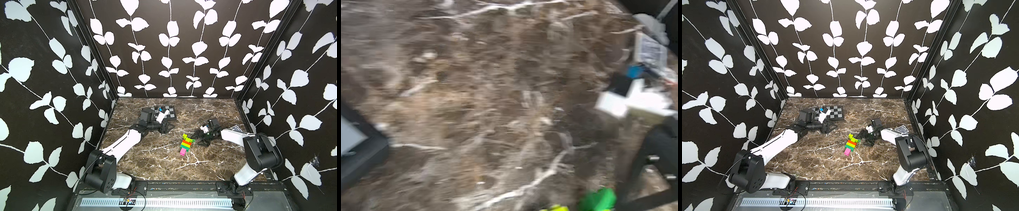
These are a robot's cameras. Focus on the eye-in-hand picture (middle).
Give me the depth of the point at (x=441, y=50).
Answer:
Approximately 0.394m
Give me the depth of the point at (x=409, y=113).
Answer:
Approximately 0.329m
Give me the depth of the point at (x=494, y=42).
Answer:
Approximately 0.431m
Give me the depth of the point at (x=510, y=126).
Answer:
Approximately 0.351m
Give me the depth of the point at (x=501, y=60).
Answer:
Approximately 0.414m
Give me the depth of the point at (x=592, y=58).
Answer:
Approximately 0.477m
